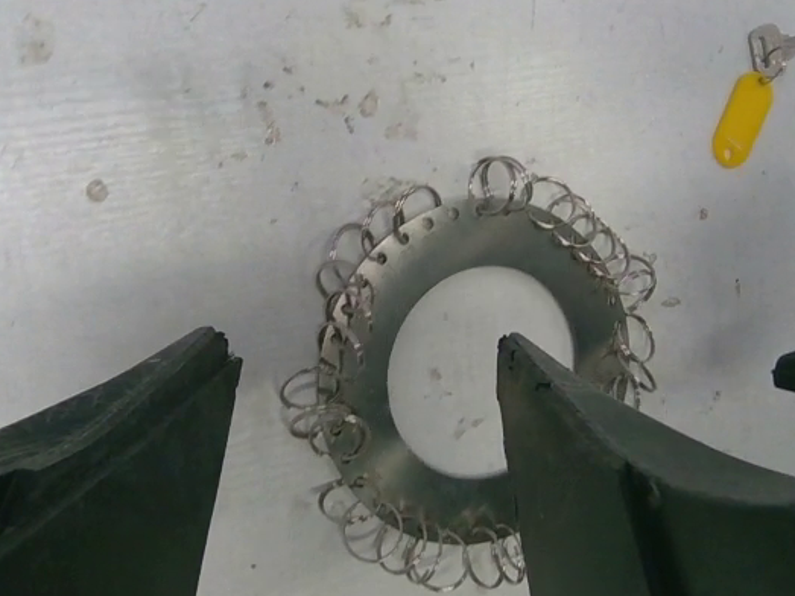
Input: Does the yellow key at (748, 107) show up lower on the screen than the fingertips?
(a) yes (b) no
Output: b
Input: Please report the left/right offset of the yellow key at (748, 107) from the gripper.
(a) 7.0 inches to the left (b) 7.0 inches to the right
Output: b
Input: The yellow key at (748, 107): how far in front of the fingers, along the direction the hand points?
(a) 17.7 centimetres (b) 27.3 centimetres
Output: a
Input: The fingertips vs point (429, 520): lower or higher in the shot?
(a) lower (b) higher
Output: b
